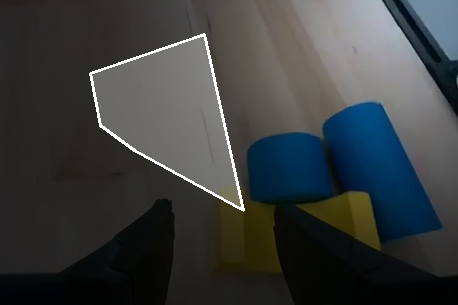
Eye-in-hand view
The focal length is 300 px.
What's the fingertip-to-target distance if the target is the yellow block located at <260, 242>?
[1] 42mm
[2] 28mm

[2]

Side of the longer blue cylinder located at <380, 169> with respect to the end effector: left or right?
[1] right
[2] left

[1]

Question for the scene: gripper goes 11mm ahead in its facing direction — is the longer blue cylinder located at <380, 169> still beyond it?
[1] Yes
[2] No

[1]

